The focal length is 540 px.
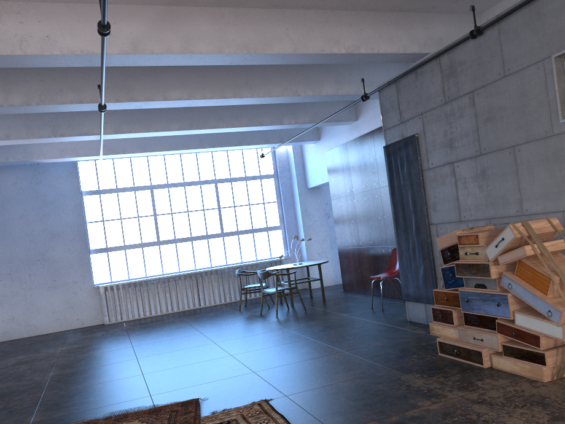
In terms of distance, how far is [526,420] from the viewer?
355cm

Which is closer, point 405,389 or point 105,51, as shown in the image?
point 405,389

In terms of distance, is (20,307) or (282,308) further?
(20,307)

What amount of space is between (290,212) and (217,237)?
196 cm

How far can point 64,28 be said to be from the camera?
548cm

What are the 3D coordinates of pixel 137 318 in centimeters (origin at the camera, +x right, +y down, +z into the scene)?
(-325, 238, 1230)

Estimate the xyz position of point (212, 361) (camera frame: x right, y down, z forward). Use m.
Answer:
(-0.87, 1.87, 6.82)

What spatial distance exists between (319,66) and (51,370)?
585 centimetres

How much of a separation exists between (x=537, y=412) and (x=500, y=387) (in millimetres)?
613

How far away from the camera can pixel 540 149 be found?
5.02m

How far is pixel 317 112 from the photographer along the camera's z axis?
1043 cm

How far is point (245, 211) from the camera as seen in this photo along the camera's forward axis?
13.6 m

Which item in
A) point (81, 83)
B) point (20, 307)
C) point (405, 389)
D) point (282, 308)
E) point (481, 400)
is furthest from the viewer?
point (20, 307)

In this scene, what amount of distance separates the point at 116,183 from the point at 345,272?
5613 mm

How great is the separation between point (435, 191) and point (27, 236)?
9.09 meters

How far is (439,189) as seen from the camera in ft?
21.6

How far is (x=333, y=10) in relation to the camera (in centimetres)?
640

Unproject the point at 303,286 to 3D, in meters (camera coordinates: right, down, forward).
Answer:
(0.54, 1.89, 13.84)

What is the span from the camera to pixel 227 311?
1146 cm

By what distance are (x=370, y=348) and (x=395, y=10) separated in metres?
4.07

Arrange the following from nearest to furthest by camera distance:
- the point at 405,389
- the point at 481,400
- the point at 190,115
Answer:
the point at 481,400, the point at 405,389, the point at 190,115

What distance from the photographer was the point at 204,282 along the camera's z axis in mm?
12827
